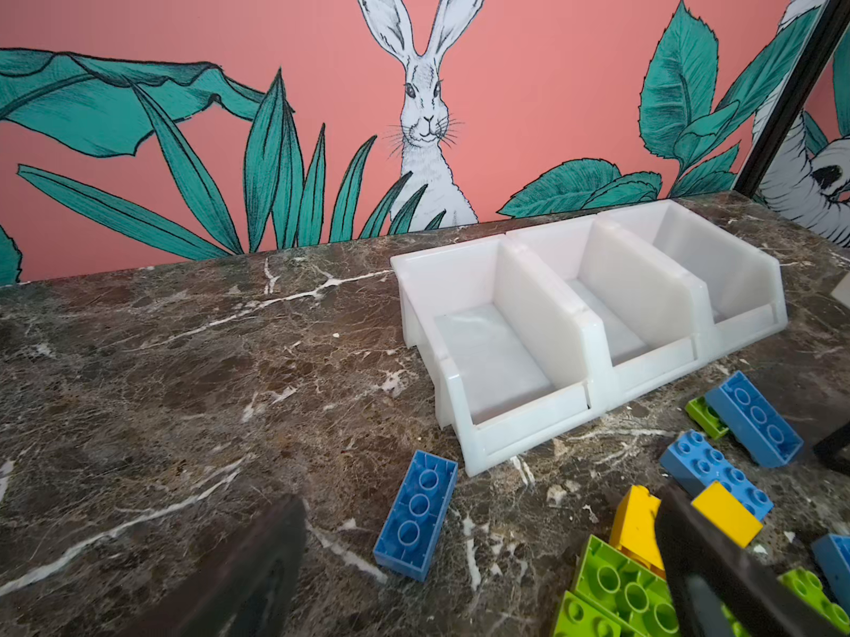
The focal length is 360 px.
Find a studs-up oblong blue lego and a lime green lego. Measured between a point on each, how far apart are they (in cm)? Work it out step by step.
Studs-up oblong blue lego: at (407, 542), depth ≈ 21.7 cm
Lime green lego: at (697, 410), depth ≈ 30.7 cm
Difference in the image plane ≈ 23.7 cm
Depth difference = 30.7 - 21.7 = 9.0 cm
Total distance = √(difference in the image plane² + depth difference²) = √(23.7² + 9.0²) = 25.4 cm
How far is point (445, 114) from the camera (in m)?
0.478
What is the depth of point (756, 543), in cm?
24.6
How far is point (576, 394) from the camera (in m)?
0.275
